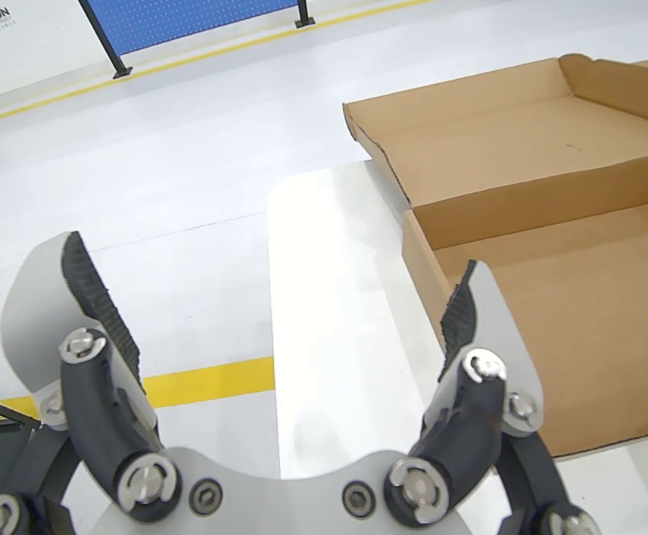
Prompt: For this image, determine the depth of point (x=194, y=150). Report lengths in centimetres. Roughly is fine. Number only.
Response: 171

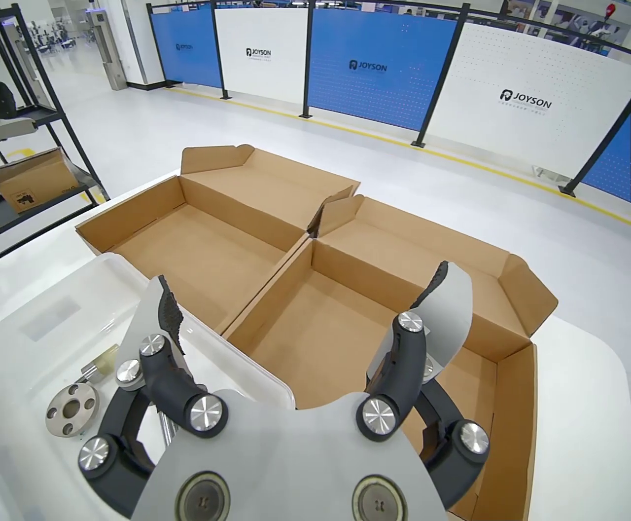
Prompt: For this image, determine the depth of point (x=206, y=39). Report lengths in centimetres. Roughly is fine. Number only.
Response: 288

